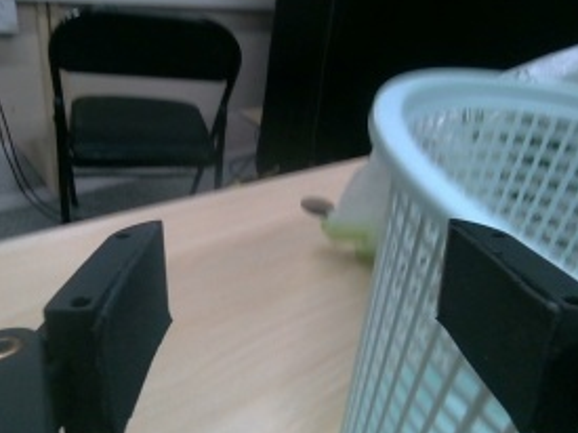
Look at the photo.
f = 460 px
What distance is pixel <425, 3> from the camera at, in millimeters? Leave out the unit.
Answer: 1463
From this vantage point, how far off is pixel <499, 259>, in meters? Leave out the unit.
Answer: 0.083
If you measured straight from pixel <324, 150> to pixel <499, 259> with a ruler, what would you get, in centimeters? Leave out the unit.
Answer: 182.4
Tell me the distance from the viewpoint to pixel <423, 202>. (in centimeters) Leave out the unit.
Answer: 13.0
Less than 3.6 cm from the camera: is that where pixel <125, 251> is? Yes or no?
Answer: No
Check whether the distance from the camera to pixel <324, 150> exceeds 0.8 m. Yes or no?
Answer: Yes
